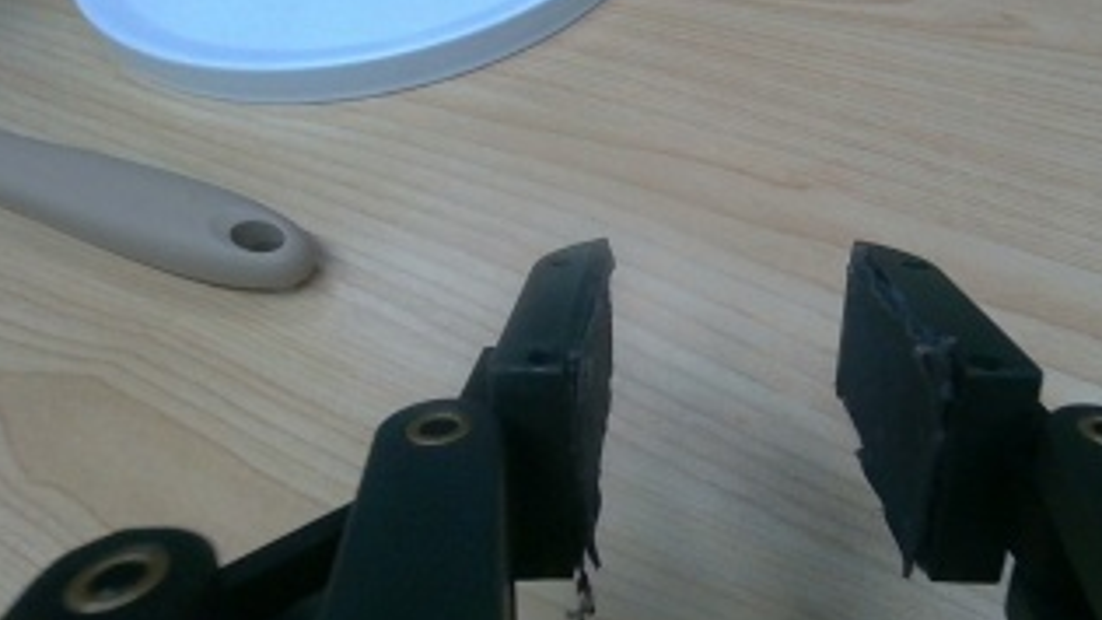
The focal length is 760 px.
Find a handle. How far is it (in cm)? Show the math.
Location: (145, 211)
Opposite edges: (97, 243), (123, 163)
Size in pixels = √((123 - 97)² + (243 - 163)²) = 84 px
Physical size ≈ 2.0 cm
Depth = focal length × physical size / size in pixels = 760 × 2.0 / 84 = 18.1 cm
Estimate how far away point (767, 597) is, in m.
0.135
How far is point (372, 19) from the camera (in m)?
0.234
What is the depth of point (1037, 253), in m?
0.179
